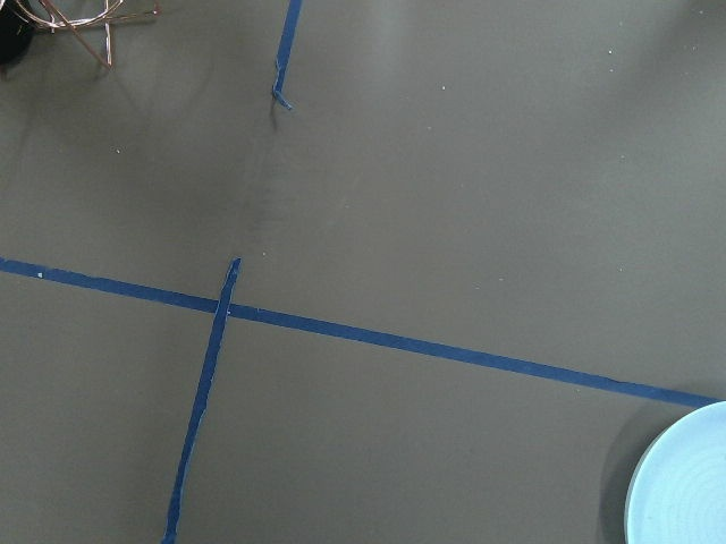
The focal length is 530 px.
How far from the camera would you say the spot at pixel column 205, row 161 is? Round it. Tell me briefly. Approximately 41 cm.
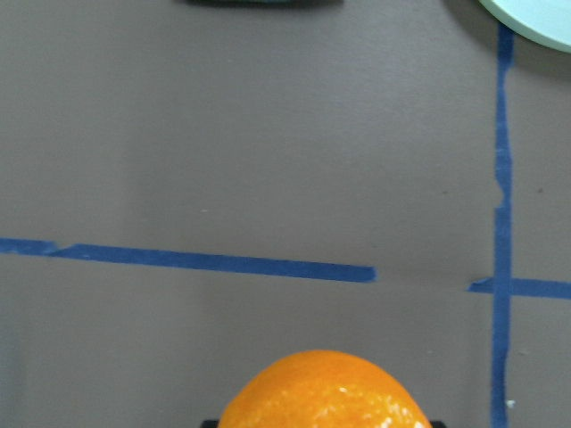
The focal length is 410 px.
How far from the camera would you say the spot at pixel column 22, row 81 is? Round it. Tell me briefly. Approximately 27 cm.
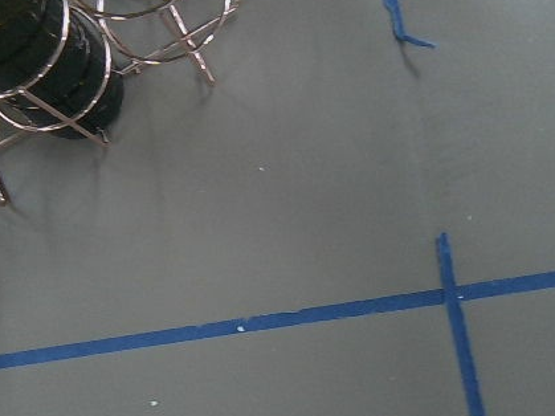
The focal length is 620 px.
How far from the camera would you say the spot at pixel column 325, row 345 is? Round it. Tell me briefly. Approximately 40 cm.
